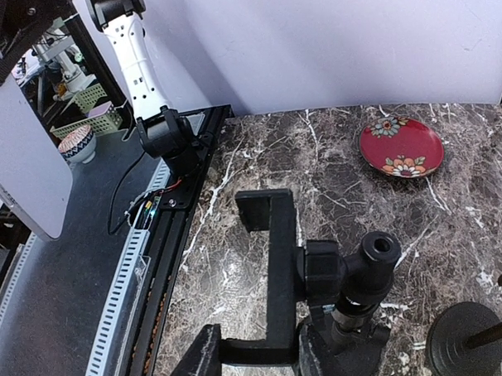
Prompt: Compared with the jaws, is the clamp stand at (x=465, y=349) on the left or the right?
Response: Right

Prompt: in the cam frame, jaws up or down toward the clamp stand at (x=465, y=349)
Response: Down

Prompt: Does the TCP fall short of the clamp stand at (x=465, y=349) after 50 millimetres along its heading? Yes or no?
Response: Yes

